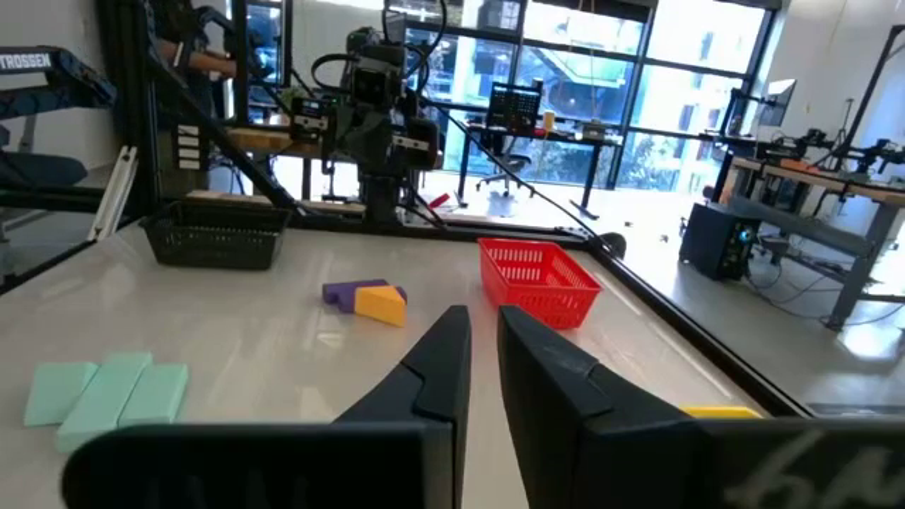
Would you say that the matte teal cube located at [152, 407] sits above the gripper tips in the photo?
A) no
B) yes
A
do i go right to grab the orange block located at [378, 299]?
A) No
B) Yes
A
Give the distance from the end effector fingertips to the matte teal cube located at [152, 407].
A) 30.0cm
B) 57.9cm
A
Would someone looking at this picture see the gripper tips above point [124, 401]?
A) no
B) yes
B
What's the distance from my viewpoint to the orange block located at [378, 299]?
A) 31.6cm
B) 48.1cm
B
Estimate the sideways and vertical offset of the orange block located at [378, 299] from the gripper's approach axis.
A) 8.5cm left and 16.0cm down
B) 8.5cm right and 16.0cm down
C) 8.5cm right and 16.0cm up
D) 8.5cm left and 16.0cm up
A
